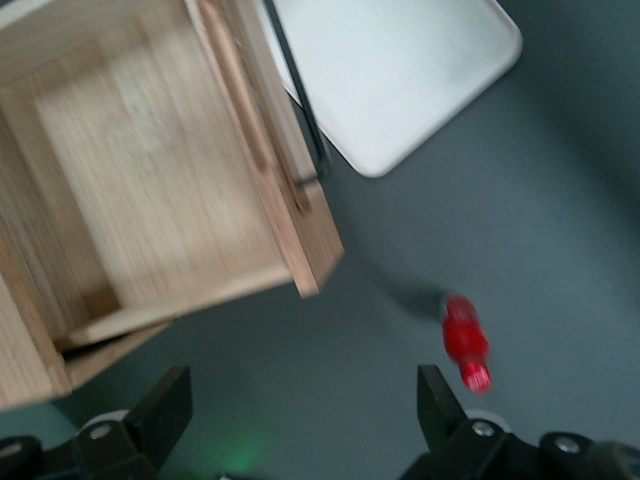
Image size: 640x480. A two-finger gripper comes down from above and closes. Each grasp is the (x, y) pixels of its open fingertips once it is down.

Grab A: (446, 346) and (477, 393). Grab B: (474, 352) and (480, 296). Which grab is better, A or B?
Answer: A

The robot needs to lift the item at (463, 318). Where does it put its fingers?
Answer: [[454, 370], [490, 358]]

